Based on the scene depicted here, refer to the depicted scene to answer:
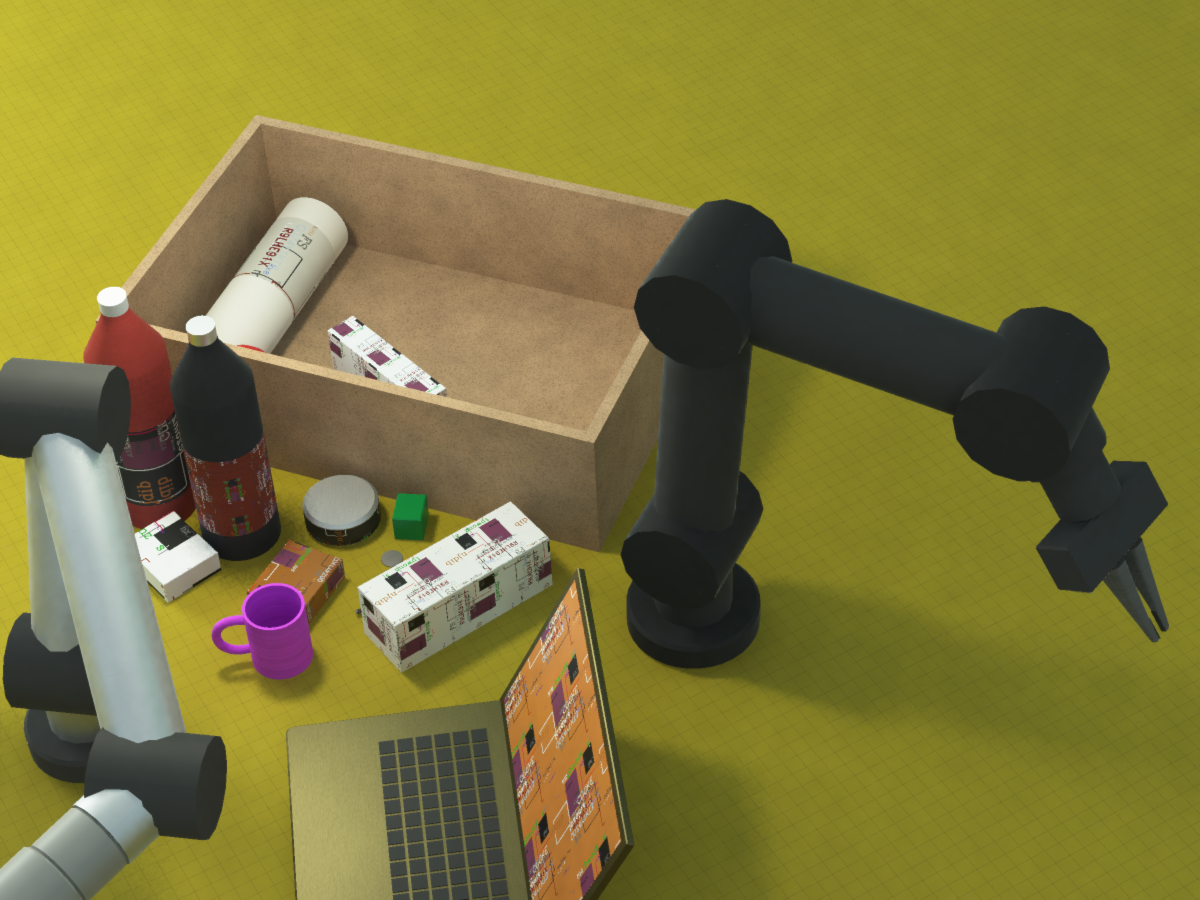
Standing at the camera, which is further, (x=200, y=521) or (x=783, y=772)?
(x=200, y=521)

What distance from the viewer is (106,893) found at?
2380mm

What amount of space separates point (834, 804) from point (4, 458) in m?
1.062

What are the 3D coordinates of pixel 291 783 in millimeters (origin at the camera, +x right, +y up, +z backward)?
(-312, -337, -2453)

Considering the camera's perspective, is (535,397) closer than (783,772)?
No

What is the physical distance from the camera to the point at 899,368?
2183 millimetres

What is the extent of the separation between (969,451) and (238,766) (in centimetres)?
82.7

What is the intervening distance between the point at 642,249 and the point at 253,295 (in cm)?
46.4

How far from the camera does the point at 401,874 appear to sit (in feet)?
7.770

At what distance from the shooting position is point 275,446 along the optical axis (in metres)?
2.762

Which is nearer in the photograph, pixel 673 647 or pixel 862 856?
pixel 862 856

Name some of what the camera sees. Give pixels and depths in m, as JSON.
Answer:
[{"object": "box", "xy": [304, 574], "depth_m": 2.630}, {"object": "bottle", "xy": [224, 446], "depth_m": 2.565}]

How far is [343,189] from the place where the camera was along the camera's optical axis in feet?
9.841

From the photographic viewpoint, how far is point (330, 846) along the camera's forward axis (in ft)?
7.861

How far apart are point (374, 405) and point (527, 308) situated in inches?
14.81

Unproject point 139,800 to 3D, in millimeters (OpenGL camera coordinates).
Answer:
(-418, -318, -2204)

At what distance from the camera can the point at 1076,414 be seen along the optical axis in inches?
84.40

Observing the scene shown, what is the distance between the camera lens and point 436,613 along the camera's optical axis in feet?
8.350
